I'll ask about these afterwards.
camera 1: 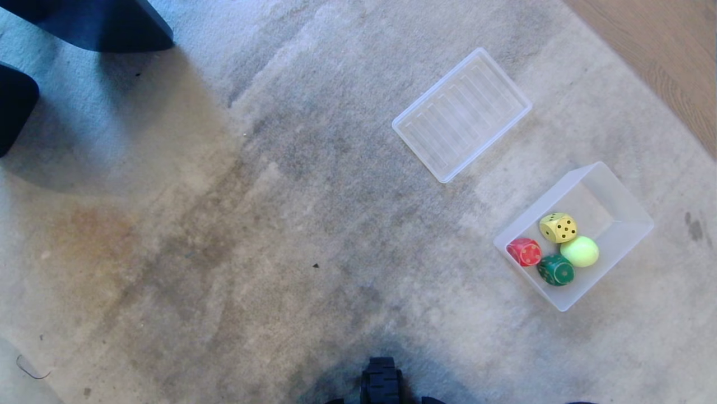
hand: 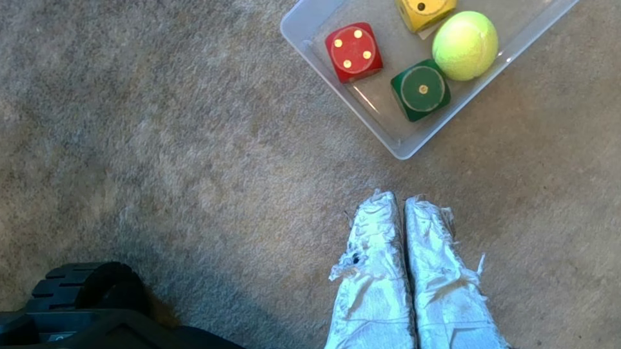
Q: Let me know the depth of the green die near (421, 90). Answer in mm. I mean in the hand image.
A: Approximately 421mm
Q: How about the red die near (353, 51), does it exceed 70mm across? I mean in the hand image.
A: Nope
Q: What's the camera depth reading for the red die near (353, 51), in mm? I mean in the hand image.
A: Approximately 415mm
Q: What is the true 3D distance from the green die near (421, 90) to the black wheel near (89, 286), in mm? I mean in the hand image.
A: Approximately 404mm
